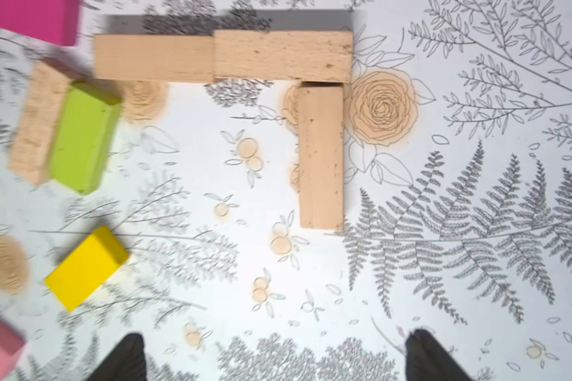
1. Is the target, the pink block at pixel x=27, y=10, left or right of where the fingers are? Answer in a sentence.
Pretty sure it's left.
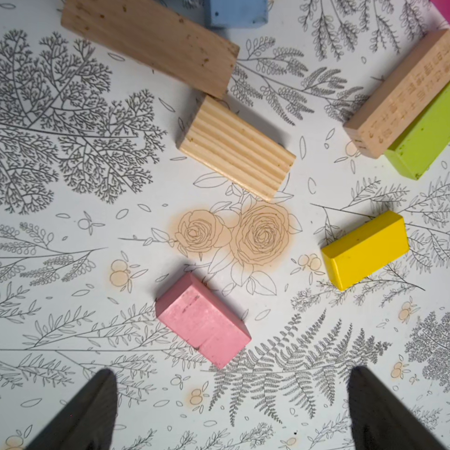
2. Is the target, the pink block at pixel x=191, y=311, left or right of where the fingers are? Answer in a sentence.
Pretty sure it's left.
